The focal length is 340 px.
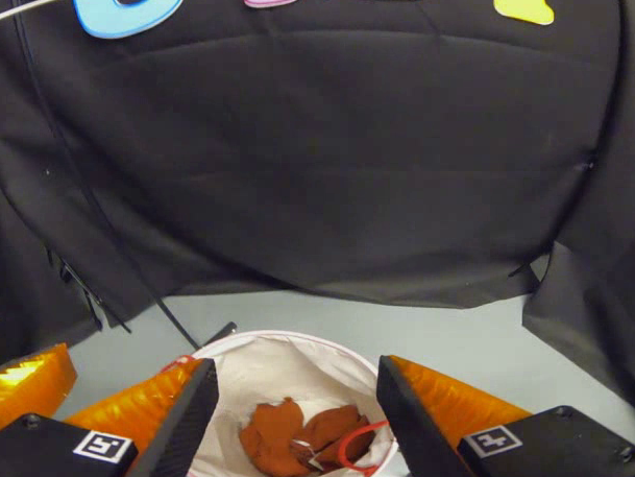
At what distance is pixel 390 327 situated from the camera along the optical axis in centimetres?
111.0

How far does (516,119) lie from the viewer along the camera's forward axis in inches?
24.64

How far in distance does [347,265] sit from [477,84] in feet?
2.213

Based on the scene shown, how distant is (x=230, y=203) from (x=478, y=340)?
0.942 metres

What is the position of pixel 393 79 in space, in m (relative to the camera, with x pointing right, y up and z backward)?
(0.158, 0.353, -0.585)

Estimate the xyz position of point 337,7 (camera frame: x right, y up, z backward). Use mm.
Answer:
(47, 482, -481)

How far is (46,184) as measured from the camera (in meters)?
0.737

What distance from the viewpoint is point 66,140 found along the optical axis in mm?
669

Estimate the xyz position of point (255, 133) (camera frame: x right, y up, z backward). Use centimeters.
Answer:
(-13.2, 25.9, -68.5)

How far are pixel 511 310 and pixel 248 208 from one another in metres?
0.992

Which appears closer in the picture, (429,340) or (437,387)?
(437,387)

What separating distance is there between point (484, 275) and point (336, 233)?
1.820 feet

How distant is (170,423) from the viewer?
0.094 meters

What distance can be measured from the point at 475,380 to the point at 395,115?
3.053ft

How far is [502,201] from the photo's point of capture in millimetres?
804

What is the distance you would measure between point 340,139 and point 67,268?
3.655 feet

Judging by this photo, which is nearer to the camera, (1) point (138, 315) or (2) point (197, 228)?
(2) point (197, 228)

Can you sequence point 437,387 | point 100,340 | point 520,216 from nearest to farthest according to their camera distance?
point 437,387, point 520,216, point 100,340

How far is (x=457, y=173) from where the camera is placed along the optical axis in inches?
29.32

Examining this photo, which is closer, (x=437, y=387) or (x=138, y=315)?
(x=437, y=387)

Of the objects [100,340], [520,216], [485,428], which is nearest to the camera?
[485,428]

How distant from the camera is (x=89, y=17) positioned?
44.2 cm

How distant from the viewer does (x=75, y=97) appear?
1.921 feet
